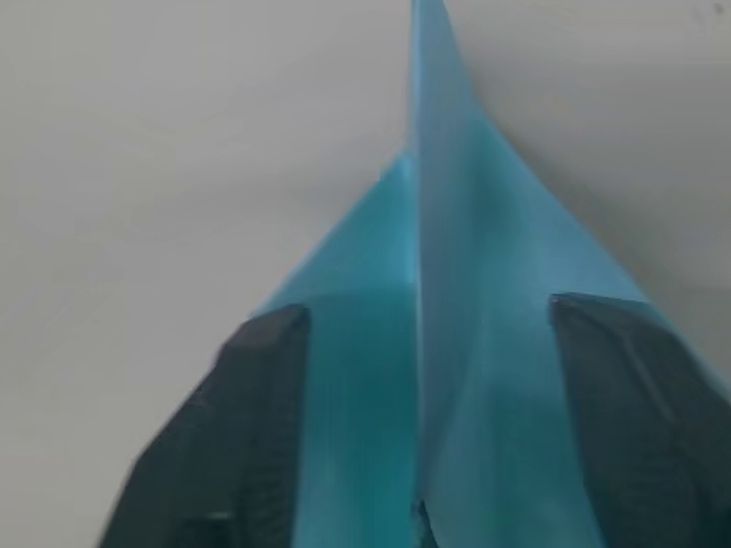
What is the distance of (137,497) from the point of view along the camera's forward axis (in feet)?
0.209

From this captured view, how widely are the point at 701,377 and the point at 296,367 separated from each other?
0.160ft

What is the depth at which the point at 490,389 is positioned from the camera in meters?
0.102

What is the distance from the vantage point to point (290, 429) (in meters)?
0.075

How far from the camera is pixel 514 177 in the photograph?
0.379 feet

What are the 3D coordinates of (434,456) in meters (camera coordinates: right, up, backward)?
(0.010, -0.027, -0.094)

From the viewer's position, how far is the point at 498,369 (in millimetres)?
103

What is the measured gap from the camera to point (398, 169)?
0.121 metres

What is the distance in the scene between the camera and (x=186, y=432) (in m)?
0.068

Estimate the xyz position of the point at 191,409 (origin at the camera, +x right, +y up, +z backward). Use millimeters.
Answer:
(-20, -15, -71)

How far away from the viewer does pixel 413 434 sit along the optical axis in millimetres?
97

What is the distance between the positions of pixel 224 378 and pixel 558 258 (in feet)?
0.203

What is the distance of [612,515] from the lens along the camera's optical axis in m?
0.075

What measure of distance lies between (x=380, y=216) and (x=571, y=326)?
0.044 metres

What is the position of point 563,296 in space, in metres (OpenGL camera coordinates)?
(0.029, -0.003, -0.090)
